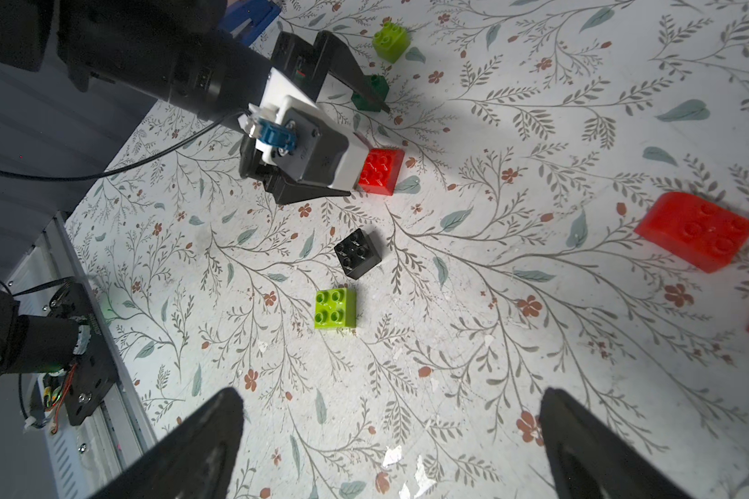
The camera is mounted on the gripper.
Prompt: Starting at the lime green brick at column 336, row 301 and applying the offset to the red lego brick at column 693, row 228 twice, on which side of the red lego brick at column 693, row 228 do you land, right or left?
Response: right

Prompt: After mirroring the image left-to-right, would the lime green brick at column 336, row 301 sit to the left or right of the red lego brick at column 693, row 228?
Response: right

